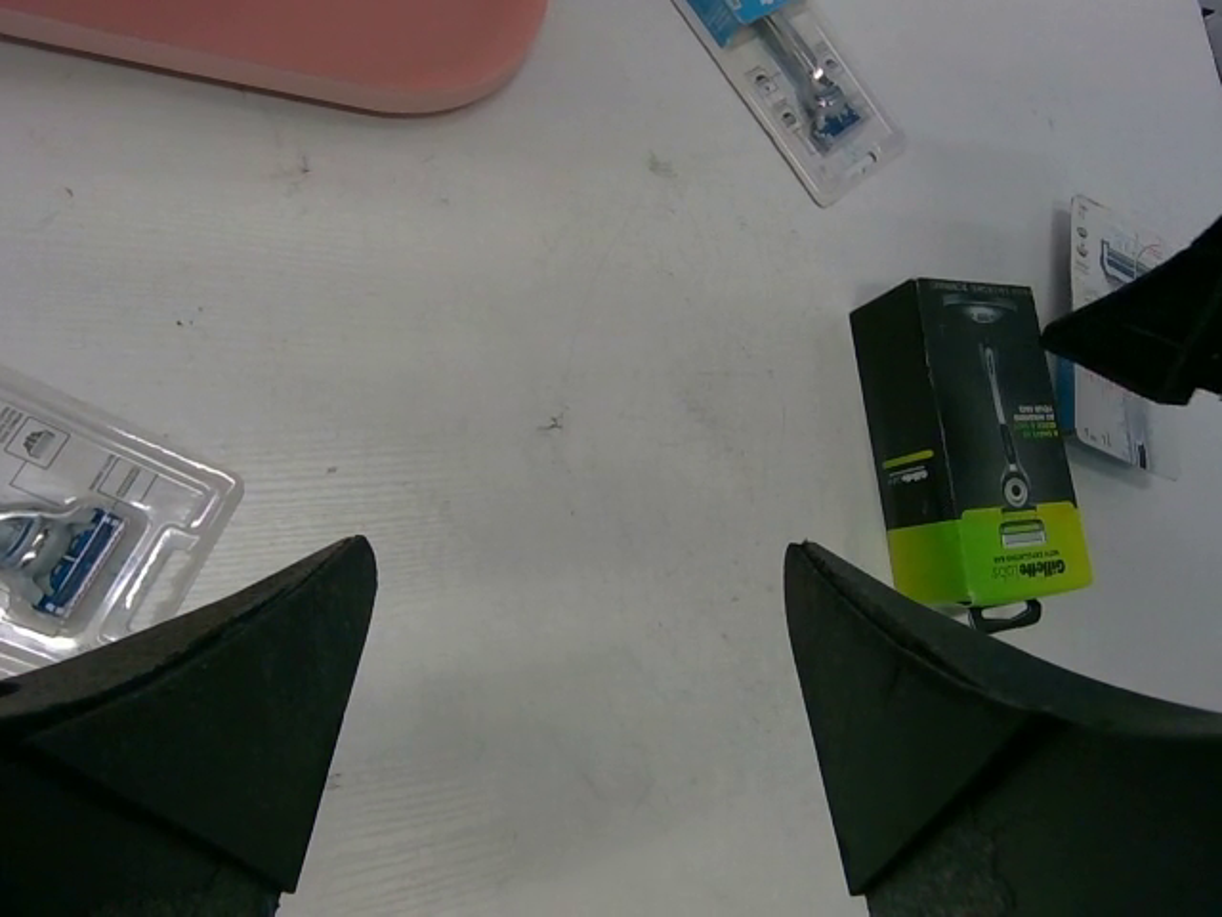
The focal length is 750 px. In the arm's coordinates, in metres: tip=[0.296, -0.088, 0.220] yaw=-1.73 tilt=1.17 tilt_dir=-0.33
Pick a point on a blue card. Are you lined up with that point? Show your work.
Blue card: at (804, 86)
Going straight down, the gripper lands at: (421, 610)
Error right in the image ~ 0.217 m
Error up in the image ~ 0.342 m
Image right, in the arm's axes = (cos(yaw), sin(yaw)) = (cos(-1.73), sin(-1.73)) = (-0.159, -0.987)
Image up, in the arm's axes = (-sin(yaw), cos(yaw)) = (0.987, -0.159)
Move = error right * image right + error up * image up = 0.217 * (-0.159, -0.987) + 0.342 * (0.987, -0.159) = (0.303, -0.269) m
New position = tip + move = (0.296, -0.088) + (0.303, -0.269) = (0.599, -0.357) m
Distance to move = sqrt(0.303**2 + (-0.269)**2) = 0.405 m
Lined up (within 0.02 m)? 0.405 >= 0.02, so no
